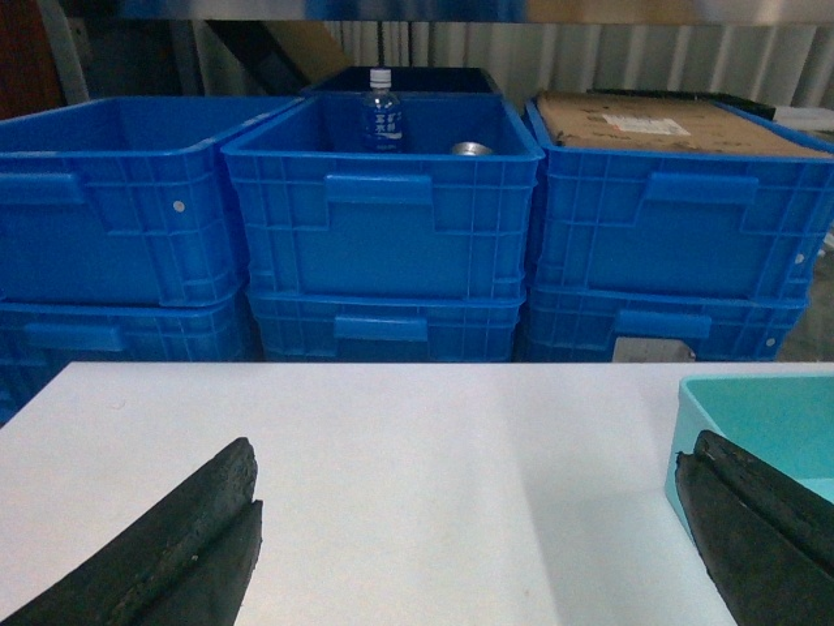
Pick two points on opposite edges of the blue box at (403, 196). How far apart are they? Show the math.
Real span: about 29.1 cm
Edge pixels: (238, 195), (529, 198)
Span in pixels = sqrt((529 - 238)^2 + (198 - 195)^2) = 291 px
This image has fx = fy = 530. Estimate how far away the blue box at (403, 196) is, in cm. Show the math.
Depth = focal length * real span / span in pixels = 530 * 29.1 / 291 = 53.0 cm
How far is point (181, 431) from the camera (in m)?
0.476
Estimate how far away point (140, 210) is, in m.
0.499
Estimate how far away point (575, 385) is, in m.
0.537
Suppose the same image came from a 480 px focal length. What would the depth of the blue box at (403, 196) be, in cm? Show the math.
Depth = focal length * real span / span in pixels = 480 * 29.1 / 291 = 48.0 cm
